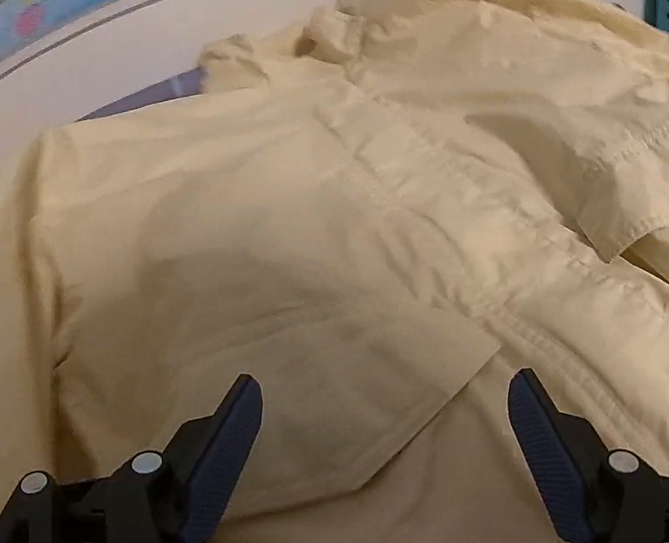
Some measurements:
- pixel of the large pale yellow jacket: column 382, row 210
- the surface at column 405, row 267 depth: 19.6 cm
